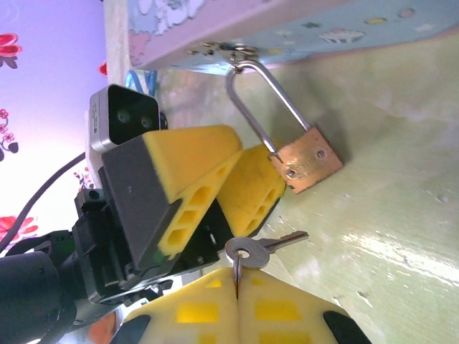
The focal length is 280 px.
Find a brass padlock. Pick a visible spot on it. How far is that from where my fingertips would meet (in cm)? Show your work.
Where the fingertips would meet: at (236, 281), depth ≈ 9.3 cm
Brass padlock: at (305, 161), depth ≈ 14.3 cm
Forward = object depth - fingertip depth = 14.3 - 9.3 = 5.0 cm
Right of the fingertips ≈ 3.6 cm
Down from the fingertips ≈ -4.2 cm
Distance = √(forward² + right² + down²) = √(5.0² + 3.6² + (-4.2)²) = 7.5 cm
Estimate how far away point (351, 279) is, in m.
0.144
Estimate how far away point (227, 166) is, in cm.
12.1
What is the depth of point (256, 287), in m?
0.076
